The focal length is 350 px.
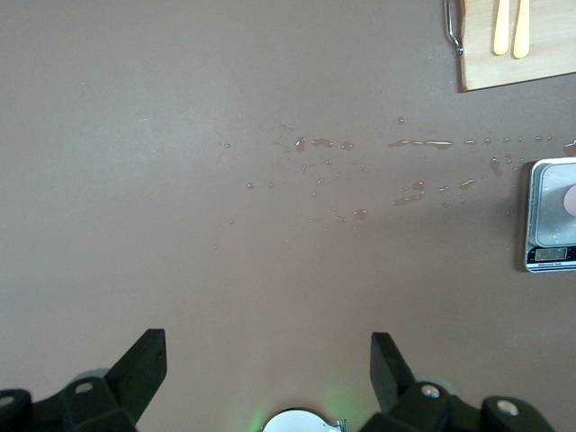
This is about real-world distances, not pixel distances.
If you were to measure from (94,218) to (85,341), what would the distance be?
26.1cm

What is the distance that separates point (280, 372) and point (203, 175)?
0.421 m

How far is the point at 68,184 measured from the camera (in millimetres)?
628

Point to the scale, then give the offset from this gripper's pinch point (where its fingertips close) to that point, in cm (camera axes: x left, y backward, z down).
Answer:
[551,185], offset (-44.5, -41.2, -11.9)

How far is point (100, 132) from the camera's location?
606 mm

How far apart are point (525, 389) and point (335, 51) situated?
0.755 meters

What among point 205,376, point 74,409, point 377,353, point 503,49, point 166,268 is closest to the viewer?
point 74,409

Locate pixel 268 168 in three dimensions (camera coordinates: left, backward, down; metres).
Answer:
(0.039, -0.616, -0.090)

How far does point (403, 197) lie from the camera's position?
62.4 cm

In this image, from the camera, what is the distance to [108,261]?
660 mm

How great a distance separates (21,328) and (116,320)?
197mm

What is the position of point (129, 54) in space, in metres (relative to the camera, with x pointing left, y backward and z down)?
(0.270, -0.577, -0.276)

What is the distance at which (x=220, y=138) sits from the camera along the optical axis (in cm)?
60.5

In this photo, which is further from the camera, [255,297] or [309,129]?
[255,297]

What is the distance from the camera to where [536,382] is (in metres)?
0.701

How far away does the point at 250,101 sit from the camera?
0.591 m

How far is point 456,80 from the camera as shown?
578mm

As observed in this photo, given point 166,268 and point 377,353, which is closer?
point 377,353
